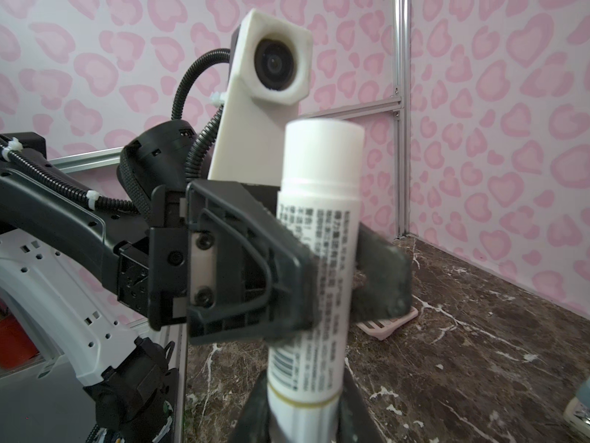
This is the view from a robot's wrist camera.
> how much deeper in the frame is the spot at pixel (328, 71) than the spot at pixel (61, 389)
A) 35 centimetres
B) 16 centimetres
B)
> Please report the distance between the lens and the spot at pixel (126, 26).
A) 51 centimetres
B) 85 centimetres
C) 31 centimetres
A)
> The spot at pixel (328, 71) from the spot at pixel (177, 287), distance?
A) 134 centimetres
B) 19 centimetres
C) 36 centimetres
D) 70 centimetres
D)
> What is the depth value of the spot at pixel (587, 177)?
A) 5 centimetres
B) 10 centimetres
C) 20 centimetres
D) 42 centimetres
D)
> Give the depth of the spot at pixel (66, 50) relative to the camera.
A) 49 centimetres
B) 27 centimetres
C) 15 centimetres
A)
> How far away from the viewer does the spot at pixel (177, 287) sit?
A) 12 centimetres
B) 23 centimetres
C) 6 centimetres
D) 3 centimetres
A)
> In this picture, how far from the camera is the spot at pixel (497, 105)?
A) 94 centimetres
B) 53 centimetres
B)
